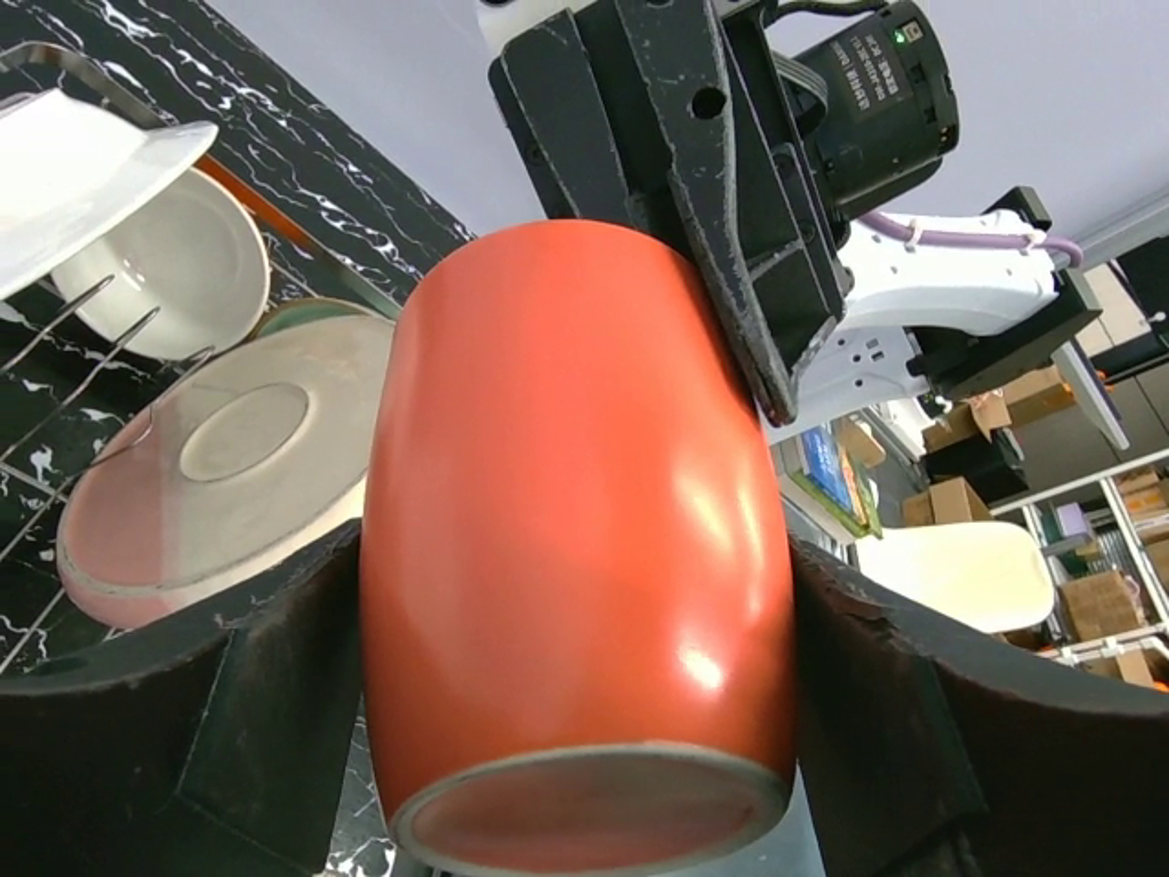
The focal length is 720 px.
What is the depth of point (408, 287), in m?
0.669
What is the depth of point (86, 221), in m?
0.266
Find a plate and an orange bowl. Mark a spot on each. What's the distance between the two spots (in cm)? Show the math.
Plate: at (79, 169), depth ~ 28.3 cm
Orange bowl: at (578, 620), depth ~ 9.1 cm
Gap in the image plane ~ 24.2 cm
Depth gap = 28.3 - 9.1 = 19.2 cm
Total distance = sqrt(gap in the image plane**2 + depth gap**2) = sqrt(24.2**2 + 19.2**2) = 30.9 cm
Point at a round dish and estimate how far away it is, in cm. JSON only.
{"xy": [189, 256], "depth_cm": 41.8}
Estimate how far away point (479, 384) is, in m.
0.116
